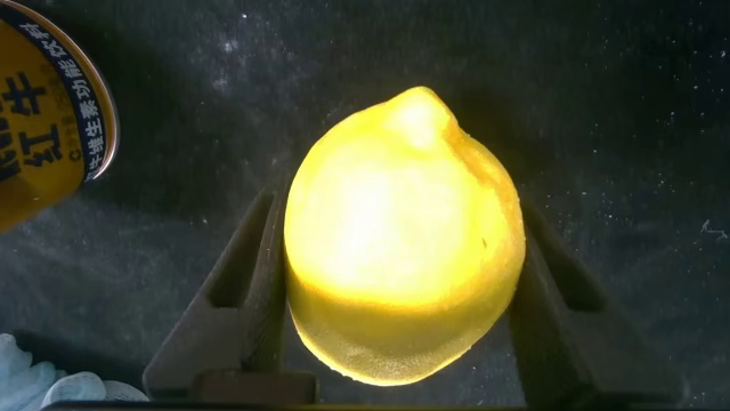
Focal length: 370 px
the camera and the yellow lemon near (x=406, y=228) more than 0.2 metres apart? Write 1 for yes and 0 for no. 0
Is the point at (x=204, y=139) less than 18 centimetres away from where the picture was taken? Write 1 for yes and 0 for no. 1
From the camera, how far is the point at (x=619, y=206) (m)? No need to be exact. 0.12 metres
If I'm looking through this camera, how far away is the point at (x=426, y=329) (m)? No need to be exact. 0.09 metres
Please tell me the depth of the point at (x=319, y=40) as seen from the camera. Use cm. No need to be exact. 11 centimetres
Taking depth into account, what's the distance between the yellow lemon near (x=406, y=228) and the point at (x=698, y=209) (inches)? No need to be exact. 4 inches
